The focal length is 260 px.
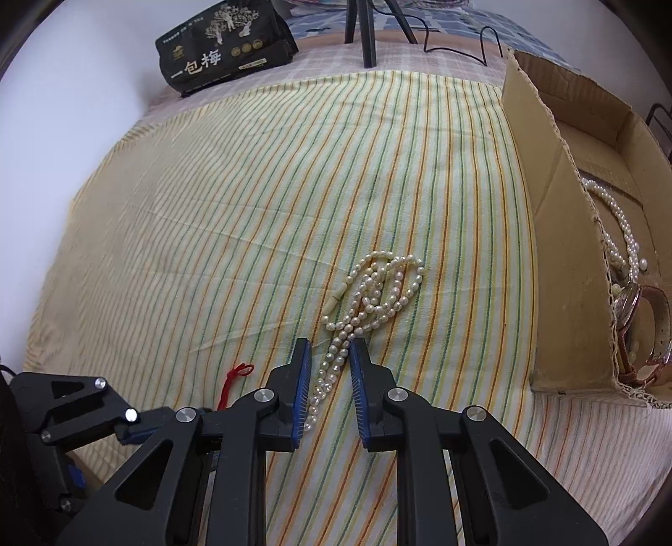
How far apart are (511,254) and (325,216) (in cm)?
10.8

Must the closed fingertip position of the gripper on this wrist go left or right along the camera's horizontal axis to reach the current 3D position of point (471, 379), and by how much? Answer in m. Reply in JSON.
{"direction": "right", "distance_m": 0.063}

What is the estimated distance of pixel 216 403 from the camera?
0.121 meters

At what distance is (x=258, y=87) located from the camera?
0.255 meters

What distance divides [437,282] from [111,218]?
1.098 ft

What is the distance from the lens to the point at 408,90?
187mm

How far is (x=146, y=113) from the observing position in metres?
0.364

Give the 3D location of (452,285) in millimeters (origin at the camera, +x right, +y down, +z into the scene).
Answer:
(60, 3, 117)

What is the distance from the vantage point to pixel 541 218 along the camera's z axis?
10.3cm

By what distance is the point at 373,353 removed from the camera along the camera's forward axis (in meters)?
0.115

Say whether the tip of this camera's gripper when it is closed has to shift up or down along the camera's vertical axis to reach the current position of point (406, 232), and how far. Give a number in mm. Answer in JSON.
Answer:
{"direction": "up", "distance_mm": 61}

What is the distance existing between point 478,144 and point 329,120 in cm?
12.0

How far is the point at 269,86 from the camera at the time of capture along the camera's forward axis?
236 mm

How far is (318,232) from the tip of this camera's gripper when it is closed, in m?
0.065

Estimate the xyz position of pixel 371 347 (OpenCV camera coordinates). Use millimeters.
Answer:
(19, 32, 116)

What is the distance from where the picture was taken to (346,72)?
230mm

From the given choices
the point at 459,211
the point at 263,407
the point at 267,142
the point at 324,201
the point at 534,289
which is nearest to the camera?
the point at 263,407

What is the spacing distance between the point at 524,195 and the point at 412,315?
110 millimetres

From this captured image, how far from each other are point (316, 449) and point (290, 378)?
47 millimetres

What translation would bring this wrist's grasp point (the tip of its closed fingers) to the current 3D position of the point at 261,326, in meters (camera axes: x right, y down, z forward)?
(-0.037, -0.012, 0.002)

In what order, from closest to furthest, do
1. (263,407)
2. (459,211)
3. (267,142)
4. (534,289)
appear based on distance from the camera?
(263,407), (534,289), (459,211), (267,142)

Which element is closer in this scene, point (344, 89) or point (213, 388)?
point (213, 388)

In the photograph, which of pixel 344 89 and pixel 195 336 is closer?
pixel 195 336

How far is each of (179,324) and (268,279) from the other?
0.069 meters

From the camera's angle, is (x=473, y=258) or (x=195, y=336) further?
(x=195, y=336)

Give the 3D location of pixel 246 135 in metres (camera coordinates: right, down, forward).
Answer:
(-0.078, -0.135, 0.206)

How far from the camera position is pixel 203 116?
252 mm
